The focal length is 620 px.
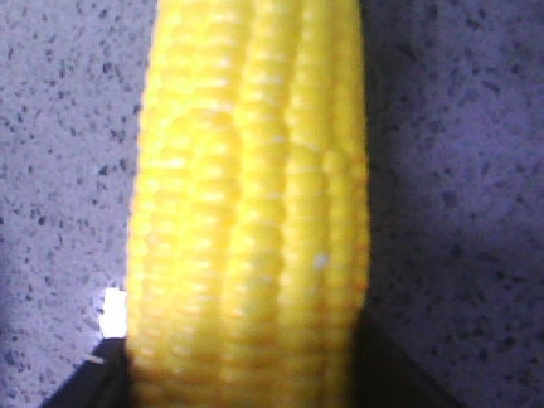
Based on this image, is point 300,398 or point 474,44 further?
point 474,44

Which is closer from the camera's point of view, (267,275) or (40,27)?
(267,275)

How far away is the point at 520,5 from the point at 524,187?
38mm

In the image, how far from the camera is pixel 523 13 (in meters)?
0.135

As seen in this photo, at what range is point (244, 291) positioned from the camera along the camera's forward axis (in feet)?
0.323

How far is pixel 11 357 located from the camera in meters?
0.164

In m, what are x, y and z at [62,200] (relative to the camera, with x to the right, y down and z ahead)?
(-0.055, -0.001, 0.160)

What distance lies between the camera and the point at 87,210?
15.8 centimetres

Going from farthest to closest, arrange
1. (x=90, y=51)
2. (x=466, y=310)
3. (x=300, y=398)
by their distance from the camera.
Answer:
(x=90, y=51), (x=466, y=310), (x=300, y=398)

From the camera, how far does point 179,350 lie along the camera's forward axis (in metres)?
0.100

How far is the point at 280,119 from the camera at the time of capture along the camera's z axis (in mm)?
103

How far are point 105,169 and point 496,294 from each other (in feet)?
0.320

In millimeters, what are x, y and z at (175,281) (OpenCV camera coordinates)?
(-16, 13, 101)

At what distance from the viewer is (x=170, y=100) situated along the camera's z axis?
108mm

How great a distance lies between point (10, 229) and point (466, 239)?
11.6 centimetres

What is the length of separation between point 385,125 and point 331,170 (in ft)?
0.137

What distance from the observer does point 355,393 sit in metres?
0.105

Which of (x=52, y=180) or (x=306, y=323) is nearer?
(x=306, y=323)

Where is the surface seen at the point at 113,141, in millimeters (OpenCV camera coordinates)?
(-40, -16, 157)

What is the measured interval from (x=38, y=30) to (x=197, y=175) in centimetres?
8.8

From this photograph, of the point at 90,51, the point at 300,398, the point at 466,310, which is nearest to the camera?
the point at 300,398

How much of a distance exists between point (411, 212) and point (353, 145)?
0.124 ft

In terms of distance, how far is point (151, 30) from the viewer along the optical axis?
15.4cm
